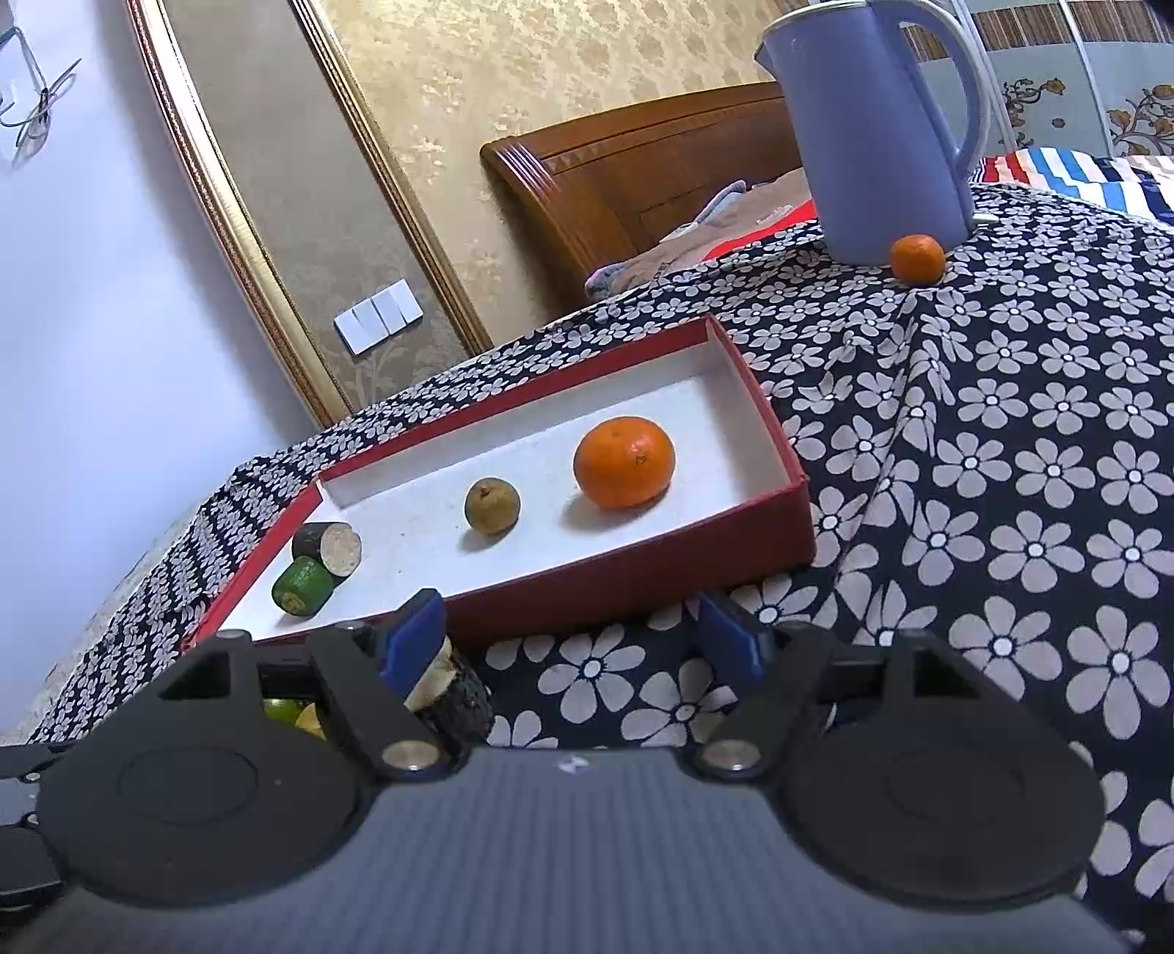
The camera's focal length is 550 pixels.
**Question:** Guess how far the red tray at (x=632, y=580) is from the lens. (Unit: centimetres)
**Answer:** 17.7 centimetres

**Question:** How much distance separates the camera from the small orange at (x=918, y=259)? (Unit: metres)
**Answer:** 0.305 metres

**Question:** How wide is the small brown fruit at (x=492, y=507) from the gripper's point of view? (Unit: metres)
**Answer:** 0.028 metres

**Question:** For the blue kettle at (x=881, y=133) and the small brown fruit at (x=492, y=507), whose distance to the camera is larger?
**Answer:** the blue kettle

